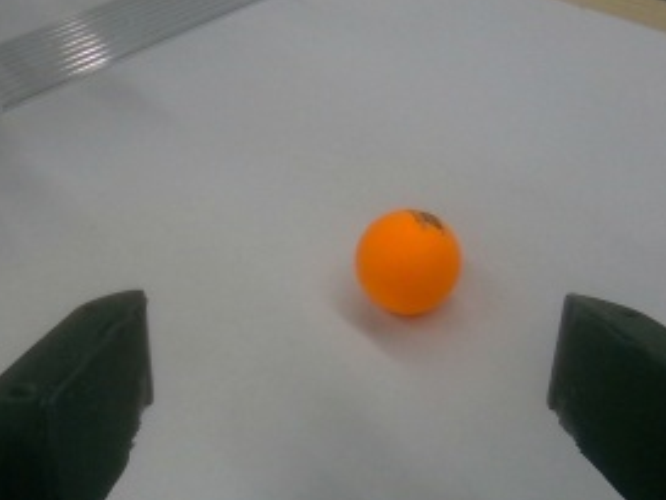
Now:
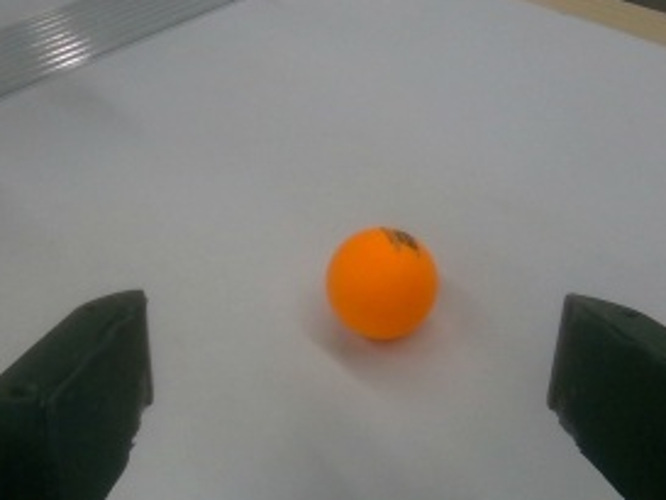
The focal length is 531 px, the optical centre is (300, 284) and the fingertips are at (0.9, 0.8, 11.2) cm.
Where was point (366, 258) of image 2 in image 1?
[393, 238]
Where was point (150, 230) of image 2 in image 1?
[185, 218]
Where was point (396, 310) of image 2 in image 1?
[421, 288]
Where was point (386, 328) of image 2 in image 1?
[411, 304]
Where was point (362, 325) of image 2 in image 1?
[388, 301]
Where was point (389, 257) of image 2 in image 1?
[415, 237]
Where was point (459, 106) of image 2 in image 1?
[480, 96]
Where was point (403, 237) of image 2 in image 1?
[429, 218]
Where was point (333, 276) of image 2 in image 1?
[362, 255]
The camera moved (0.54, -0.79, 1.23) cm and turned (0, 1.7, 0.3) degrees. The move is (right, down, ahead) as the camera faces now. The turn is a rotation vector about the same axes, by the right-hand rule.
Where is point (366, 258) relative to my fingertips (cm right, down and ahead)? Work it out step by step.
Same point in image 1: (393, 238)
Lens distortion: small
Without the rotation = (393, 238) rotated by (0, -1.7, -0.3) degrees = (377, 238)
Parallax in y = 238 − 258 = -20 px
Pixels from centre = 238 − 284 = -46 px
Depth = (focal length × move down − pixels from centre × move ahead) ÷ parallax = (531 × (-0.79) − (-46) × 1.23) ÷ (-20) = (-419.49 − (-56.58)) ÷ (-20) = -362.91 ÷ (-20) = 18.1 cm
Right of the camera = (x − centre x) × depth ÷ focal length = (366 − 300) × 18.1 ÷ 531 = 2.2 cm
Down from the camera = (y − centre y) × depth ÷ focal length = (258 − 284) × 18.1 ÷ 531 = -0.9 cm
From the fingertips = (right, down, depth) − fingertips = (2.2, -0.9, 18.1) − (0.9, 0.8, 11.2) = (1.3, -1.7, 6.9) cm
Between the fingers? no
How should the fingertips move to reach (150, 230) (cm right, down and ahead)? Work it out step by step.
Same point in image 1: (185, 218)
Lens distortion: small
Without the rotation = (185, 218) rotated by (0, -1.7, -0.3) degrees = (168, 218)
Parallax in x = 168 − 150 = 18 px
Pixels from centre = 168 − 300 = -132 px
Depth = (focal length × move right − pixels from centre × move ahead) ÷ parallax = (531 × 0.54 − (-132) × 1.23) ÷ 18 = (286.74 − (-162.36)) ÷ 18 = 449.1 ÷ 18 = 25.0 cm
Right of the camera = (x − centre x) × depth ÷ focal length = (150 − 300) × 25.0 ÷ 531 = -7.1 cm
Down from the camera = (y − centre y) × depth ÷ focal length = (230 − 284) × 25.0 ÷ 531 = -2.5 cm
From the fingertips = (right, down, depth) − fingertips = (-7.1, -2.5, 25.0) − (0.9, 0.8, 11.2) = (-8.0, -3.3, 13.8) cm
Between the fingers? no
